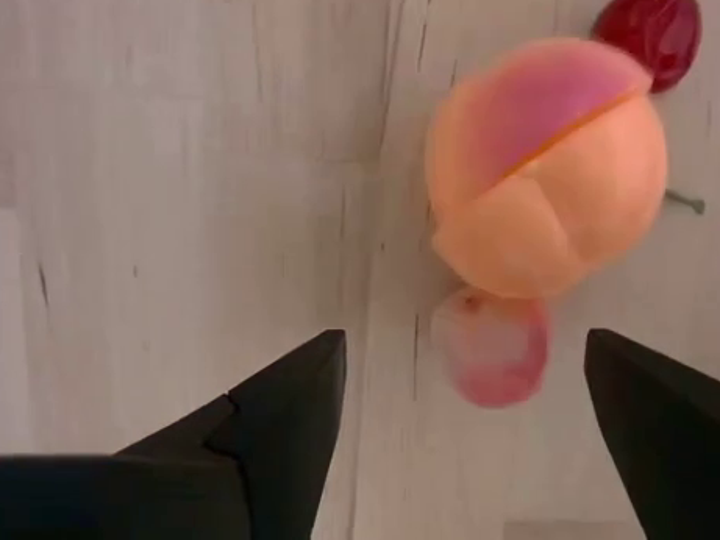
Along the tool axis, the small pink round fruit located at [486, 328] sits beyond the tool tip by 18mm.
